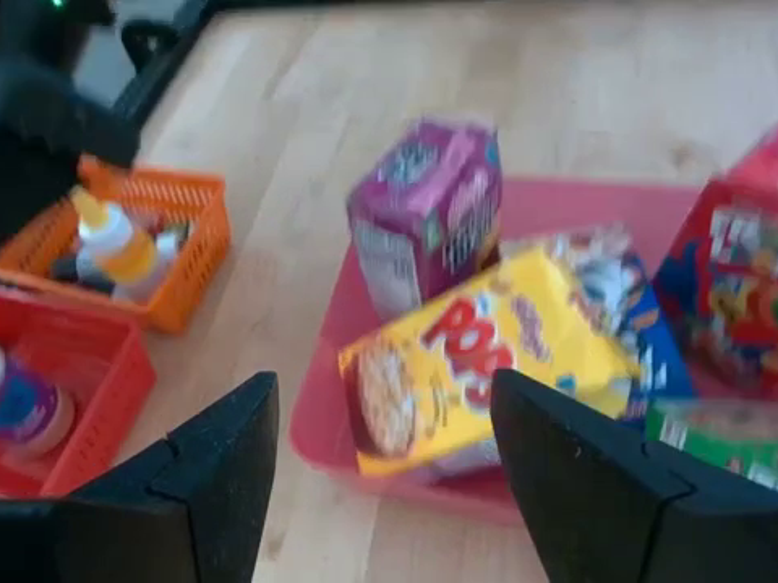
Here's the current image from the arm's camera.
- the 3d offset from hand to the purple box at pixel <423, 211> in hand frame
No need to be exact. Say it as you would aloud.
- three centimetres right, one centimetre up, thirteen centimetres forward
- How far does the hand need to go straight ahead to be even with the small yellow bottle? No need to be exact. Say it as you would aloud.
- twenty centimetres
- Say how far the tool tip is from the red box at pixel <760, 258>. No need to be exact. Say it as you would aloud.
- twenty centimetres
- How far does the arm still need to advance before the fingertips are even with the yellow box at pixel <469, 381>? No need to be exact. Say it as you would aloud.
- eleven centimetres
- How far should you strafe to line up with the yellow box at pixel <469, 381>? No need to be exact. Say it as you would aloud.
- five centimetres right
